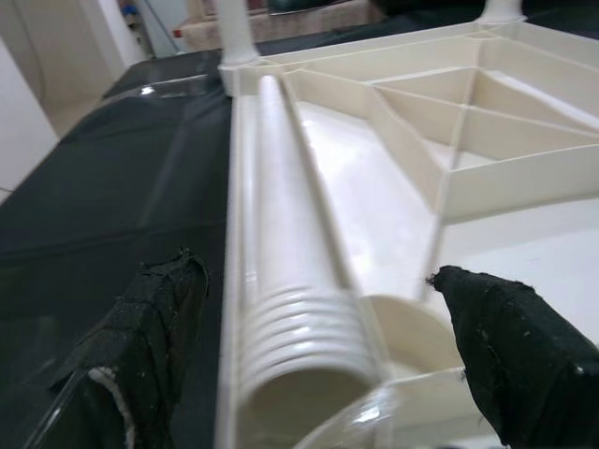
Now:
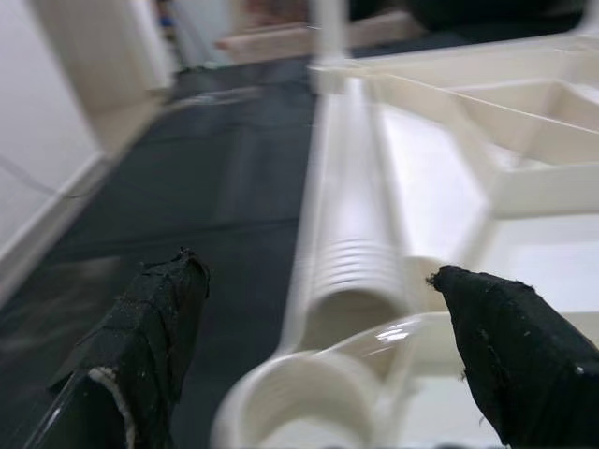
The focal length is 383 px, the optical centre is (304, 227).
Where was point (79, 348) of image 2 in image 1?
on the gripper
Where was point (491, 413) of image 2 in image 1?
on the gripper
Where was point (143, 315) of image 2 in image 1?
on the gripper
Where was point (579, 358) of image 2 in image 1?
on the gripper
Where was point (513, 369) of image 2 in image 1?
on the gripper
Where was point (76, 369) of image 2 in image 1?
on the gripper
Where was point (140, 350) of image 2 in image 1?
on the gripper
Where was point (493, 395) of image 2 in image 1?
on the gripper
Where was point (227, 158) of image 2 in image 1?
[160, 155]
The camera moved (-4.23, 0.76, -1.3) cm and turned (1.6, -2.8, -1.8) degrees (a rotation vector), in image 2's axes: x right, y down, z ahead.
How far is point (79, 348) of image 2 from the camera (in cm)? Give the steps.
Match in image 1: it moves with the camera, so can't triangulate
Estimated depth ≈ 6.3 cm
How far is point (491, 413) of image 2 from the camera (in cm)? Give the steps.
Match in image 1: it moves with the camera, so can't triangulate
Estimated depth ≈ 7.9 cm
